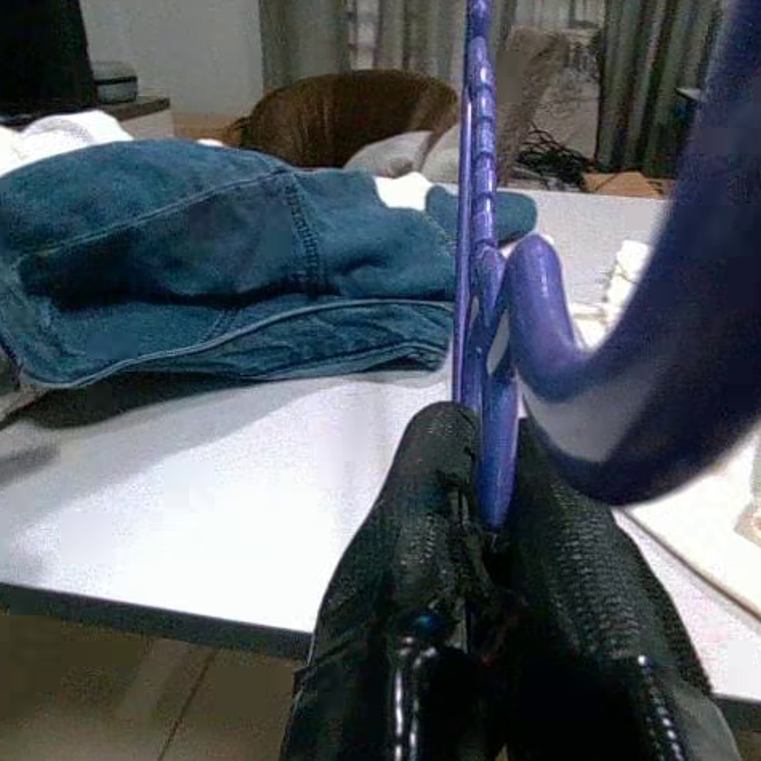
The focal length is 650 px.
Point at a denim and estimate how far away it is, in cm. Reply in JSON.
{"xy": [169, 255], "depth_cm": 34.1}
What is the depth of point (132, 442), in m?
0.316
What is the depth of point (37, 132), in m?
0.406
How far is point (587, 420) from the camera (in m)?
0.062
